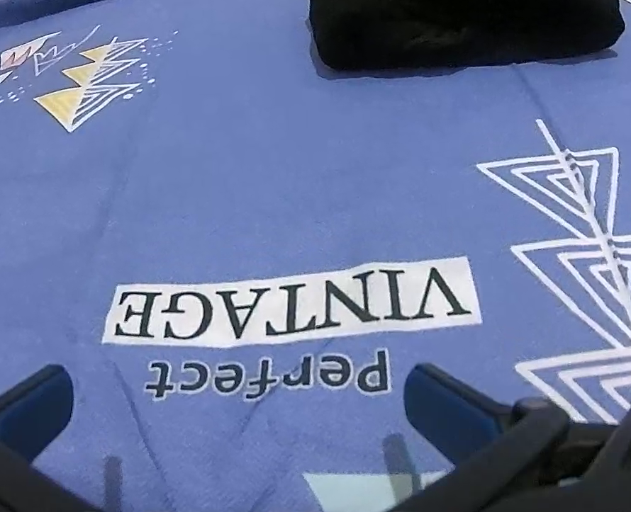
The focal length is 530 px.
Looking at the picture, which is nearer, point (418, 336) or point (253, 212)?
point (418, 336)

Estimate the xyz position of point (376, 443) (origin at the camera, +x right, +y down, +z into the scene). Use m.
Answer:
(0.022, 0.065, 0.174)

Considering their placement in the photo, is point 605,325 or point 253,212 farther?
point 253,212

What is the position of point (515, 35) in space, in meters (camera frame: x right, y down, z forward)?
(0.134, -0.142, 0.306)

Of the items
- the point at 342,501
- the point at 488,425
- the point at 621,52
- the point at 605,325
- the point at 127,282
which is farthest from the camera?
the point at 621,52

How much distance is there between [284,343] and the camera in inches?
8.06

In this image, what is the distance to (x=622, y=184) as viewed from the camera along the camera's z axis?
0.237m

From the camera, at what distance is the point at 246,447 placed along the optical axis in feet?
0.581

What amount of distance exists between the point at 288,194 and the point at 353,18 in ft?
0.469

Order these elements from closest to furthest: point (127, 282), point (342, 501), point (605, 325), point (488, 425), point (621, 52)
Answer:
point (488, 425) < point (342, 501) < point (605, 325) < point (127, 282) < point (621, 52)

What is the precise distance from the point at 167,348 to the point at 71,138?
19.0 centimetres

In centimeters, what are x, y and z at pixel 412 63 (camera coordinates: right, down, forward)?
(6.6, -12.4, 32.5)

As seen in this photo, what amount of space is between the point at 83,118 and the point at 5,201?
0.084 metres

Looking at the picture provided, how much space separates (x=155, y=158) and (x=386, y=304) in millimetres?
166

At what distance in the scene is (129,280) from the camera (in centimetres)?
23.6

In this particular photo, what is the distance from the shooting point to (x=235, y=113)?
314 mm

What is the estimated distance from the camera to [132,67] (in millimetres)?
372

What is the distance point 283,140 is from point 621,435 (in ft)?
0.800

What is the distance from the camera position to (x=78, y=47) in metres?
0.425

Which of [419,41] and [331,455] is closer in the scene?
[331,455]

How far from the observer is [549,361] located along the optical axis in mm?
185

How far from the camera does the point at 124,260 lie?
24.6 centimetres

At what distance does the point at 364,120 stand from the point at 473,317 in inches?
5.59
